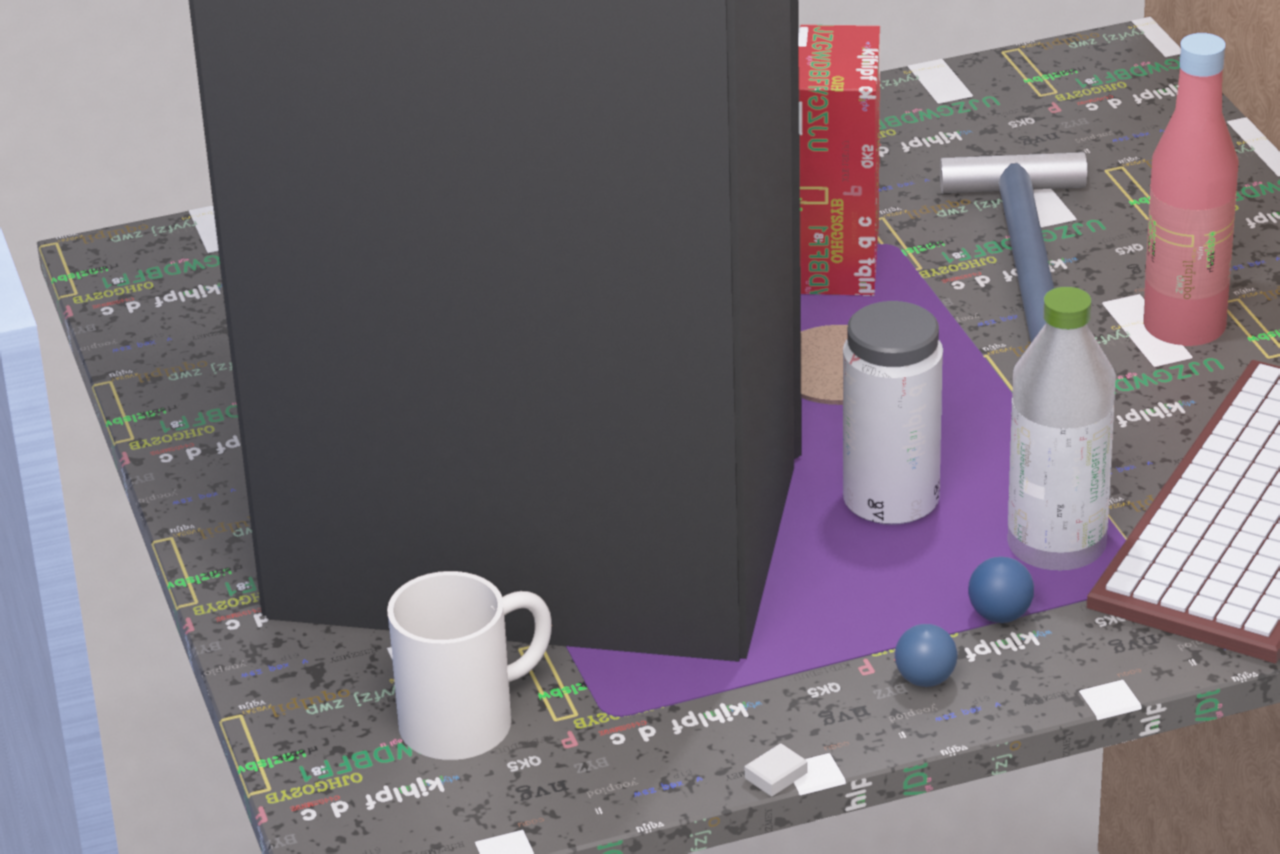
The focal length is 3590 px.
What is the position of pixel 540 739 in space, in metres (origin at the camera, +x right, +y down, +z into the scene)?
(-0.062, 0.196, 2.253)

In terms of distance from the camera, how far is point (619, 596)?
2.293 meters

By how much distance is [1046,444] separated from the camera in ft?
7.604

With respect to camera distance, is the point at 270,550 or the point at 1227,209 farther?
the point at 1227,209

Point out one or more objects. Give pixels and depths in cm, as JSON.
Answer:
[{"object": "box", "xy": [839, 158], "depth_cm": 258.2}]

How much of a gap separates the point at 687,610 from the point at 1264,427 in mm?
454

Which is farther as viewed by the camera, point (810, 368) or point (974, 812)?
point (974, 812)

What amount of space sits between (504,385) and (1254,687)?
0.516m

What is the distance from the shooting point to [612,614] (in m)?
2.303

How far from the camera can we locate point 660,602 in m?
2.290

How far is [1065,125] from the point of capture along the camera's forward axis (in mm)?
2841

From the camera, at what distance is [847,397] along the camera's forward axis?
2378 mm

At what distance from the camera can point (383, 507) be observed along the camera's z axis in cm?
228.6

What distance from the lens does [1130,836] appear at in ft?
11.268

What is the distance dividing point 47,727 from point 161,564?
0.339 metres

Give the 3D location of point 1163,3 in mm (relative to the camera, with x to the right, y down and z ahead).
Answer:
(430, -347, 2948)

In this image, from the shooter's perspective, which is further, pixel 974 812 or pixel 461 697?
pixel 974 812

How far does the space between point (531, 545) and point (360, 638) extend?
0.142 m
